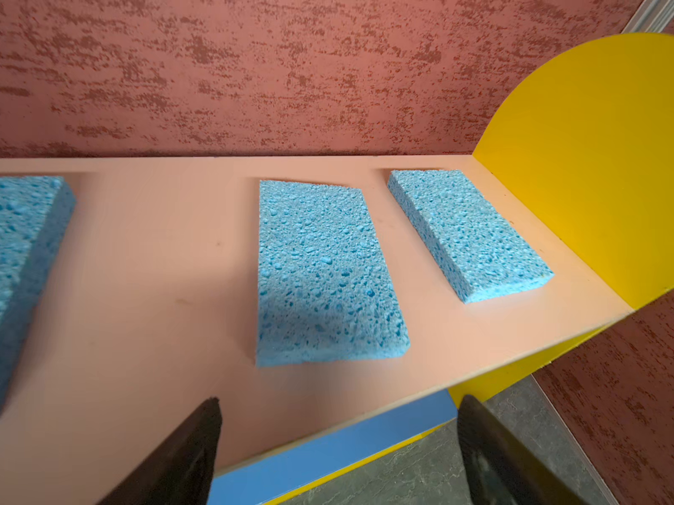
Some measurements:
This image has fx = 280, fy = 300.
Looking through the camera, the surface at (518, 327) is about 7.1 in away.
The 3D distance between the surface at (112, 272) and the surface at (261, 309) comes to 3.3 in.
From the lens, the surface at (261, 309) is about 5.4 in away.
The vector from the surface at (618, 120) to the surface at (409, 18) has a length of 9.9 in.
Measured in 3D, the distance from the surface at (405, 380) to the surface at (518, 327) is 3.5 in.
